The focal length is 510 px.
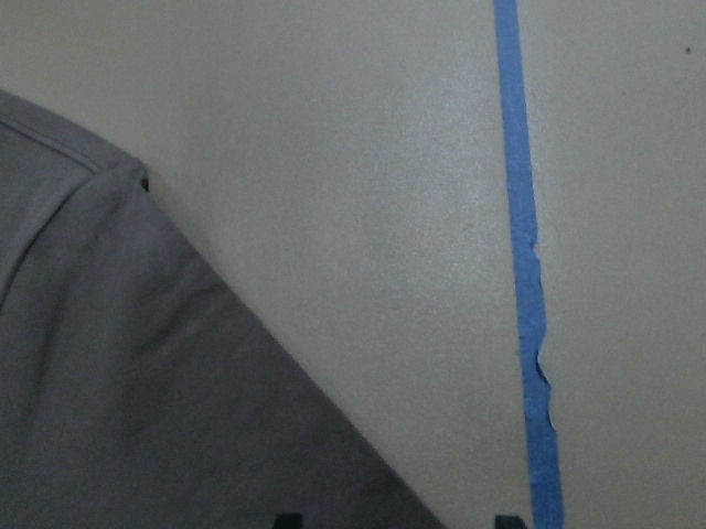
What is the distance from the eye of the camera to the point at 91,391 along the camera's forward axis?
7.29 inches

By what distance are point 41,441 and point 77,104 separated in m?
0.14

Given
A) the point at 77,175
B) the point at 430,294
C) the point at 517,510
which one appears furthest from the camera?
the point at 77,175

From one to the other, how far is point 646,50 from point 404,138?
0.378 feet

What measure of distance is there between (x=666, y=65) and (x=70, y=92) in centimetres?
26.6

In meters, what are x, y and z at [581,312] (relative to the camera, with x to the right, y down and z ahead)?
(0.083, 0.018, 0.185)

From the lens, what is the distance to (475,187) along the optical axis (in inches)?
8.06

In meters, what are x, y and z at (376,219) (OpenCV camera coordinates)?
(0.009, -0.017, 0.202)

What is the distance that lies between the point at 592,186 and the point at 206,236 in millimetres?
155

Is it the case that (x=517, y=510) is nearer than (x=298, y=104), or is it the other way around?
(x=517, y=510)

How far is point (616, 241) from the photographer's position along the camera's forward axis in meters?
0.19

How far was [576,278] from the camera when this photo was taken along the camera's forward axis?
19.0cm

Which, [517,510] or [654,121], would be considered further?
[654,121]

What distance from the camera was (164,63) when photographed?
0.771 feet

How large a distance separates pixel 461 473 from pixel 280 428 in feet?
0.21

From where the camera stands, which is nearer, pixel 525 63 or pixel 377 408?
pixel 377 408

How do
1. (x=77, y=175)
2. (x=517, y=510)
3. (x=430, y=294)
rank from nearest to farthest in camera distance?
1. (x=517, y=510)
2. (x=430, y=294)
3. (x=77, y=175)

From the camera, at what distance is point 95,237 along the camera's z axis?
0.665 ft

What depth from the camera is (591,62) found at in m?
0.22

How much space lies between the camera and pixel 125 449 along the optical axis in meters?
0.18

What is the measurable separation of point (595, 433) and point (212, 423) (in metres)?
0.13

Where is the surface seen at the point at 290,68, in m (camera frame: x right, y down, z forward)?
(-0.029, -0.088, 0.230)

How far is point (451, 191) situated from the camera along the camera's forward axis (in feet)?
0.67
